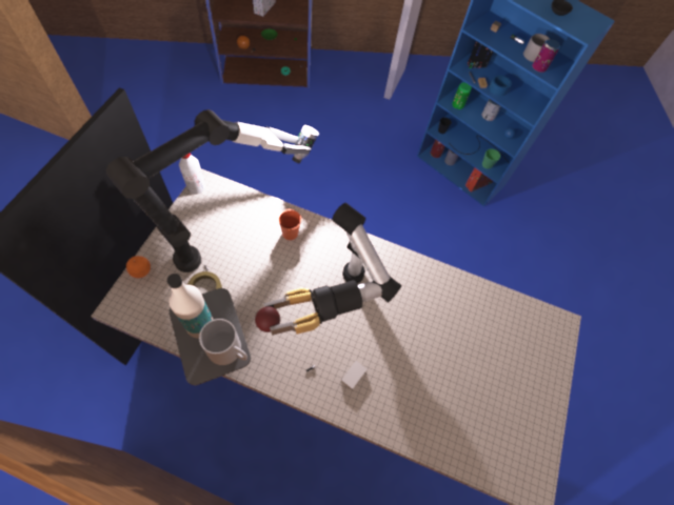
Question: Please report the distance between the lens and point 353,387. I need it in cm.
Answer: 127 cm

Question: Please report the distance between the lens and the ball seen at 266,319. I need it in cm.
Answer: 102 cm

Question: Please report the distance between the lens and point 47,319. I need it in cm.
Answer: 221 cm

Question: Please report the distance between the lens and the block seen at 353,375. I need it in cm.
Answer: 129 cm

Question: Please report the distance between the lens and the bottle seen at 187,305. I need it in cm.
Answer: 106 cm

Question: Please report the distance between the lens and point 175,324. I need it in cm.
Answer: 125 cm

